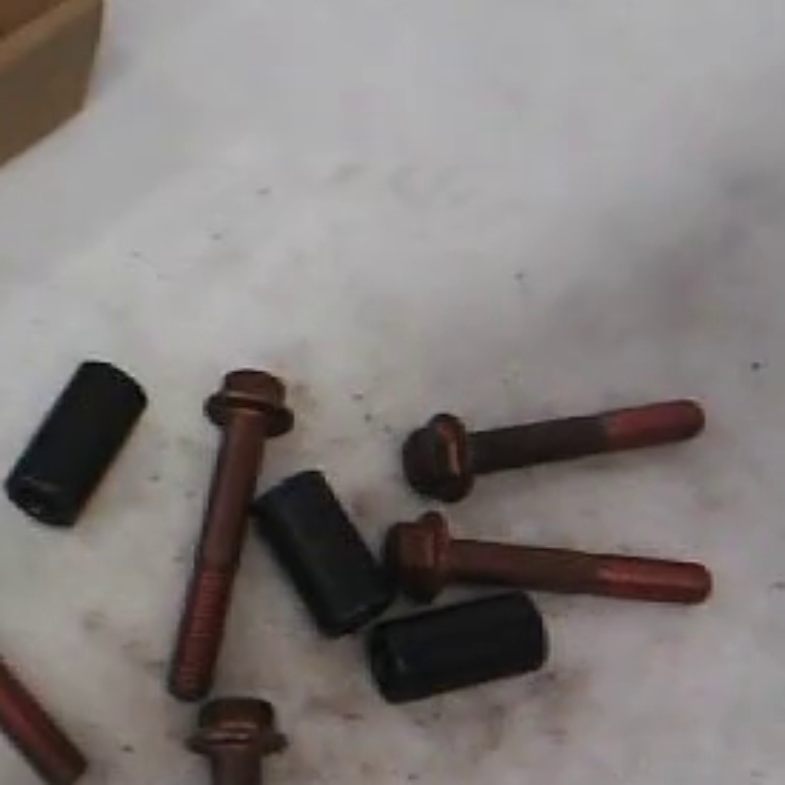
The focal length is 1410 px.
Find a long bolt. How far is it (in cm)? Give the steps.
Location: (238, 737)
Endpoints: (194, 737), (260, 771)
Apparent size = sqrt((260 - 194)^2 + (771 - 737)^2) = 74 px
Actual size ≈ 1.5 cm
Distance from the camera = focal length * actual size / apparent size = 1410 * 1.5 / 74 = 28.6 cm
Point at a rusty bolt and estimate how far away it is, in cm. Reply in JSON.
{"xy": [446, 455], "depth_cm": 30.9}
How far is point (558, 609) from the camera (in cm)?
31.5
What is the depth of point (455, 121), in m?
0.365
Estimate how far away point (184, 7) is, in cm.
36.7
